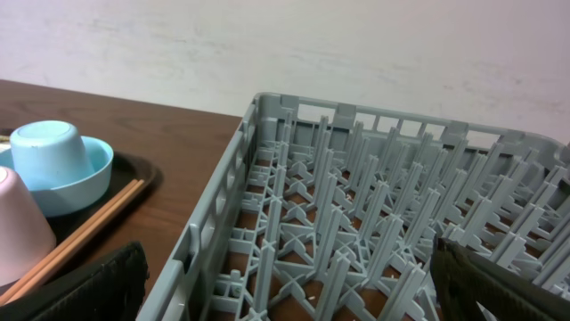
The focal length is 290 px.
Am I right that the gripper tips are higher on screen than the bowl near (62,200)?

No.

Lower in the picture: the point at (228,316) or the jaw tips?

The point at (228,316).

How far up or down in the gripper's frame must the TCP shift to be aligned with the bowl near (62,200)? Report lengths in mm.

91 mm down.

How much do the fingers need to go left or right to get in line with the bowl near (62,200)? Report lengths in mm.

230 mm left.

